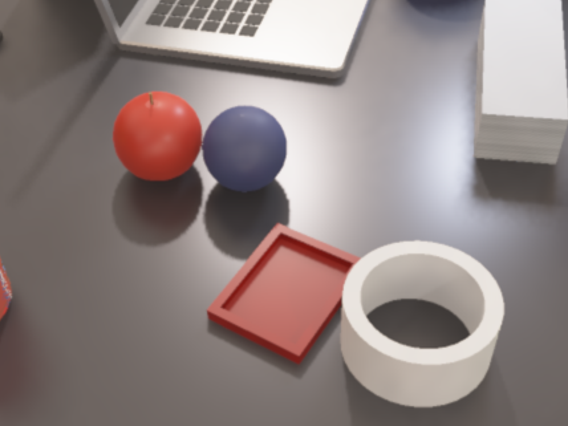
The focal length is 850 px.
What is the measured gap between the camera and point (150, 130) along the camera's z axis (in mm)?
641

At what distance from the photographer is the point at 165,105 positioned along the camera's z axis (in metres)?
0.652

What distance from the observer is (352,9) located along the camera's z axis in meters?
0.827

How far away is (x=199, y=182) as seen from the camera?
687 millimetres

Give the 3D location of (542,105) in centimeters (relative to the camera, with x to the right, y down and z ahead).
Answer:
(19.3, -8.1, 67.0)

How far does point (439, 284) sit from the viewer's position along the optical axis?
58.3cm

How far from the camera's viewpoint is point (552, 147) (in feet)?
2.231

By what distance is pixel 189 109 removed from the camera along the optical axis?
2.177 ft

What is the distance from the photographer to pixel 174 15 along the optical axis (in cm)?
83.2

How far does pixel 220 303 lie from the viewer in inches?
23.15
